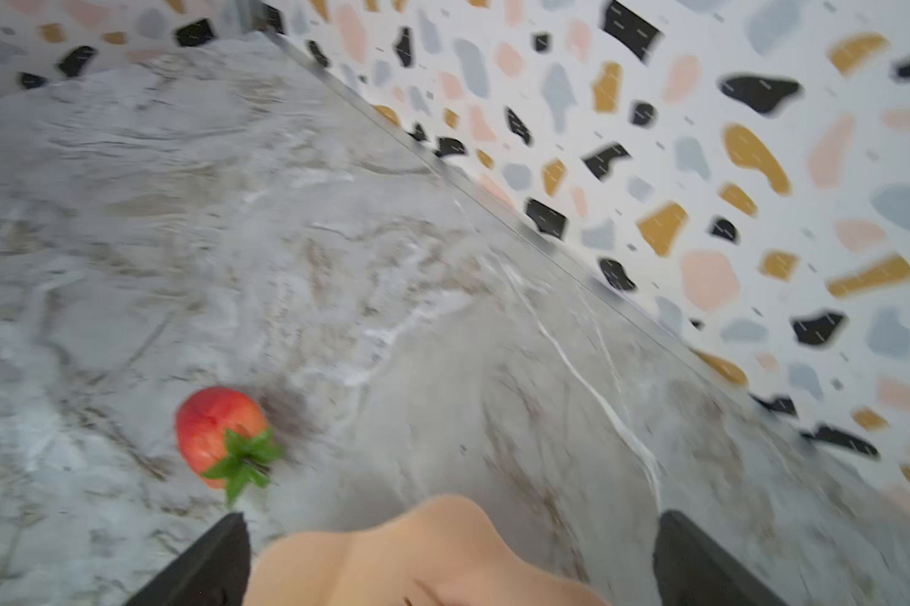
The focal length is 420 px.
**need to line up on the fruit bowl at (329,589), how much each way**
It needs 2.6in to the left and 5.8in down.

**tool tip to the strawberry at (230,448), distance please**
Around 8.0in, I'd say.

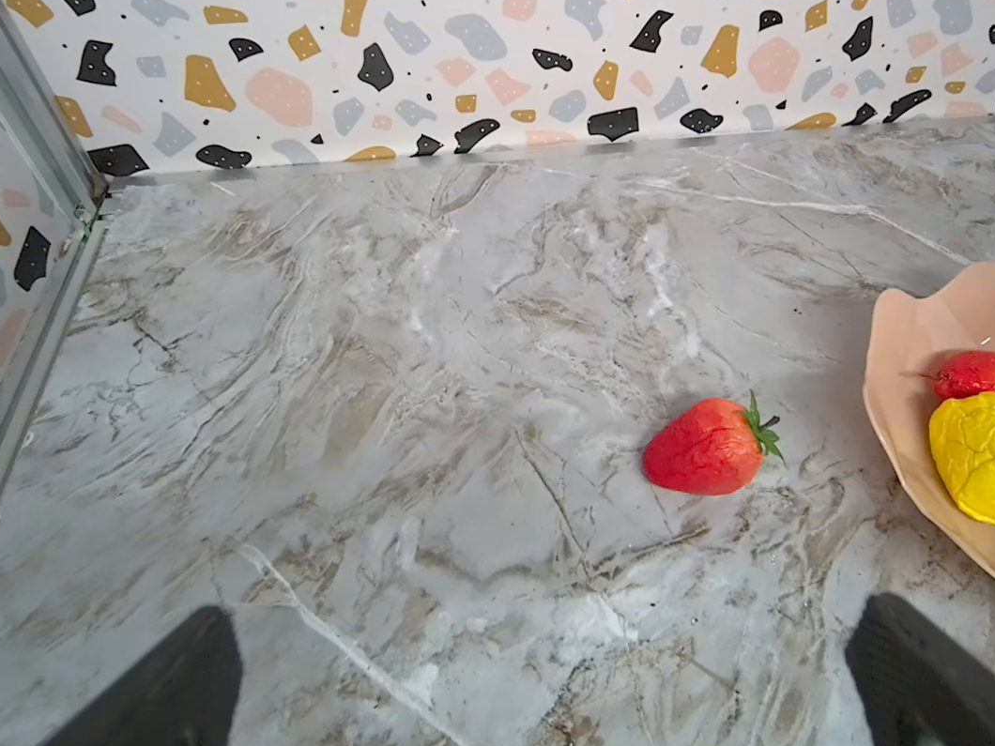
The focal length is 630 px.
**tool tip to the strawberry at (702,457), distance please**
Around 12.4in, I'd say.

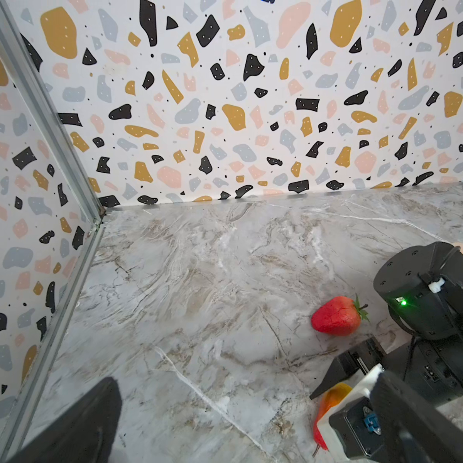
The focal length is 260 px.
**tool tip to the strawberry at (337,319), distance please**
Around 13.2in, I'd say.

